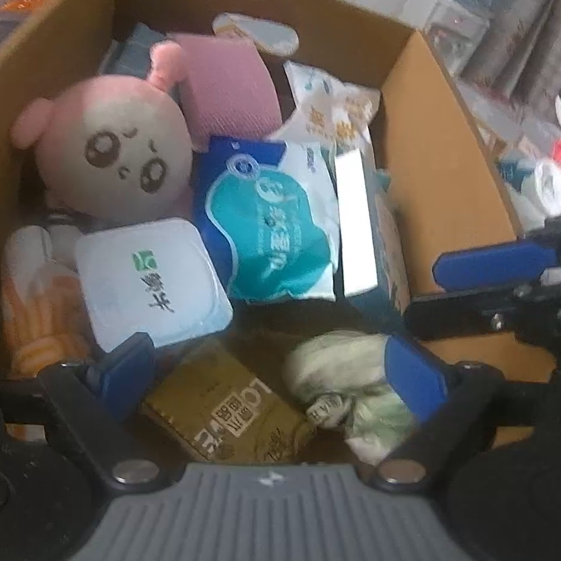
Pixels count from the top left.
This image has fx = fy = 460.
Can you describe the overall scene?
An open cardboard box holds a mix of small items, including a pink plush toy, a blue, white and teal packet, a white square container and a gold-brown package. A black gripper with blue pads reaches in from the bottom and right of the view. Some blurry clutter and a curtain can be seen outside the box.

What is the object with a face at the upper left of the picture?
A pink plush toy

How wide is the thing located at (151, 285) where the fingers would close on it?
The width of the thing located at (151, 285) is 56 millimeters.

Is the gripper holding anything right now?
No, its blue-padded fingers are open and nothing is clearly held between them.

